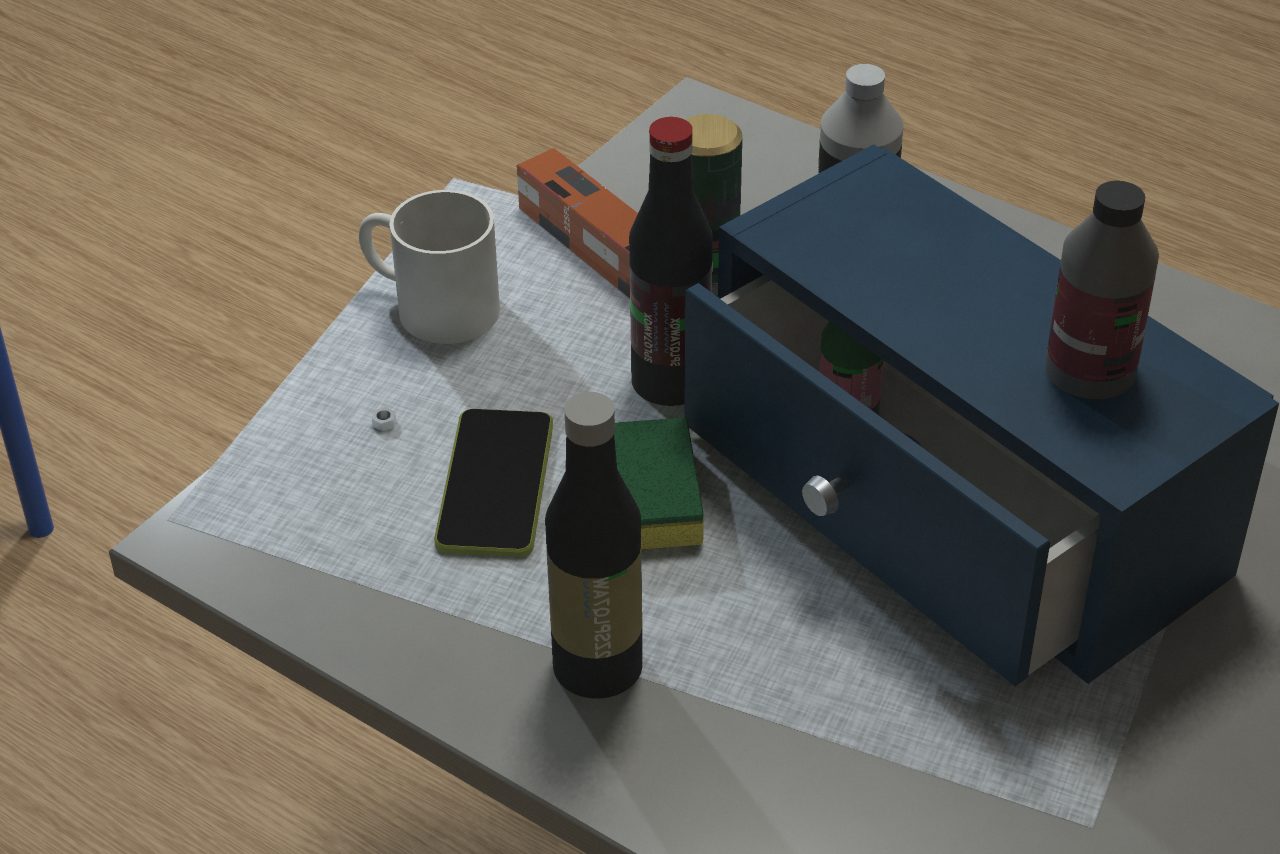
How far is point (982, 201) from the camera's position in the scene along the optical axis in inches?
73.13

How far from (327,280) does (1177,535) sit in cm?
161.2

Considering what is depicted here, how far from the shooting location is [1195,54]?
3204 millimetres

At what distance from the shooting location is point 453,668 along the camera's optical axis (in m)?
1.489

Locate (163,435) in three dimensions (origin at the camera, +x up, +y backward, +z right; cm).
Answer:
(-1.0, -263.8, -56.2)

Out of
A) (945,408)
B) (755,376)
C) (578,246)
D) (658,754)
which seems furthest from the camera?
(578,246)

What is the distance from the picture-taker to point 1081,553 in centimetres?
141.5

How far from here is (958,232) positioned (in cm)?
156.8

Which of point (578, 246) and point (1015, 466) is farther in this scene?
point (578, 246)

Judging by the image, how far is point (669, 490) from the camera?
5.139ft

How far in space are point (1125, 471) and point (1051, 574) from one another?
0.260ft

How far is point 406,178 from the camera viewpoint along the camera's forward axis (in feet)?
9.857

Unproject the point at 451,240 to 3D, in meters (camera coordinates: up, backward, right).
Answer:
(0.147, -1.758, -0.148)

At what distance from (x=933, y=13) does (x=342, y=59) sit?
2.843ft

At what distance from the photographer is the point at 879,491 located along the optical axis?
1.473 meters

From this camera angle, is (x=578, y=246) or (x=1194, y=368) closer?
(x=1194, y=368)

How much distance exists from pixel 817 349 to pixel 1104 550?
1.163 ft
